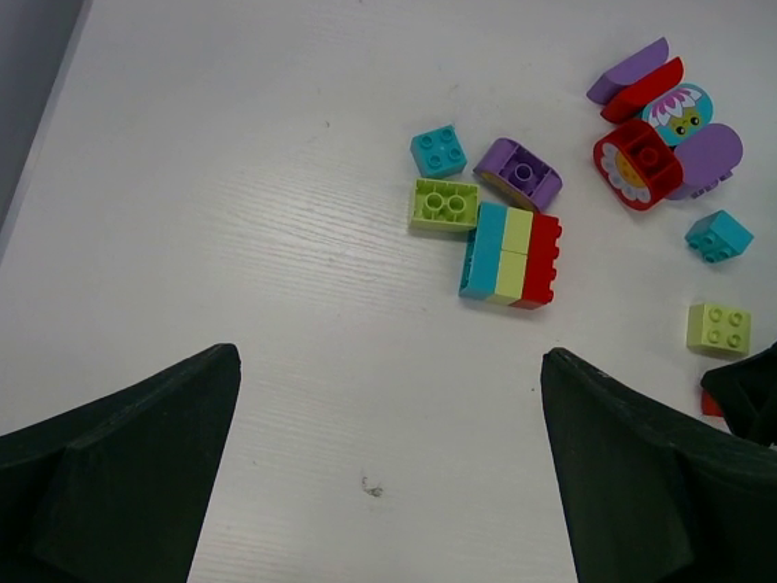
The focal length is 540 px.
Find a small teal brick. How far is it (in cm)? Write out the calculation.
Position in the image: (436, 150)
Edges: (416, 161), (461, 146)
Apparent size = sqrt((461 - 416)**2 + (161 - 146)**2) = 47 px
True size ~ 3.5 cm
Distance from the camera = focal length * true size / apparent size = 540 * 3.5 / 47 = 40.2 cm
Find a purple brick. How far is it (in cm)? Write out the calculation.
Position in the image: (507, 168)
Edges: (488, 152), (552, 200)
Apparent size = sqrt((552 - 488)**2 + (200 - 152)**2) = 80 px
True size ~ 5.8 cm
Distance from the camera = focal length * true size / apparent size = 540 * 5.8 / 80 = 39.1 cm
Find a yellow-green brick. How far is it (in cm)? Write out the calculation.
Position in the image: (720, 329)
Edges: (689, 326), (750, 332)
Apparent size = sqrt((750 - 689)**2 + (332 - 326)**2) = 61 px
True size ~ 4.3 cm
Distance from the camera = focal length * true size / apparent size = 540 * 4.3 / 61 = 38.1 cm
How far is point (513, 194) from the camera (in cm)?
39.5
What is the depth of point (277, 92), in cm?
40.4
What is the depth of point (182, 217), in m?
0.381
